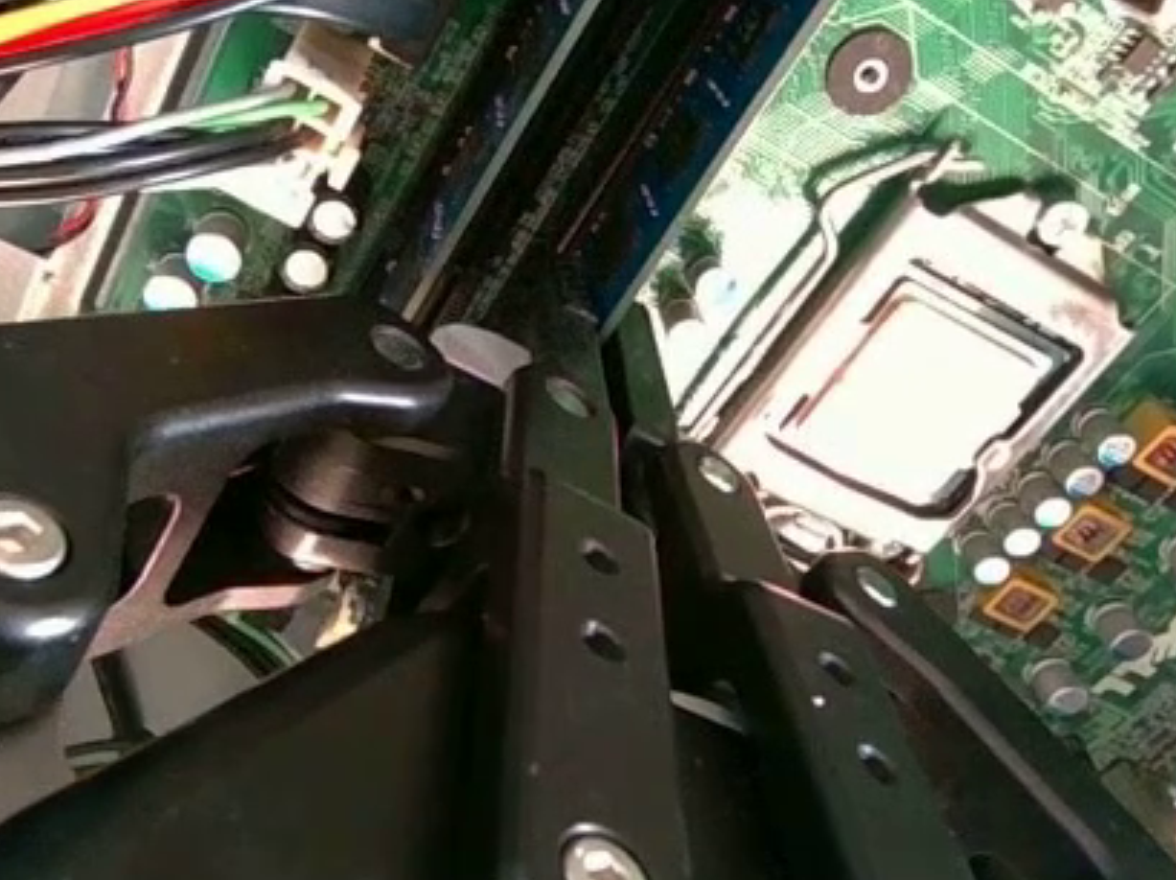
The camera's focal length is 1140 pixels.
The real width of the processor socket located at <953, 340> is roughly 5.5 centimetres.
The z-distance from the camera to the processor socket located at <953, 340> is 17.4 centimetres.
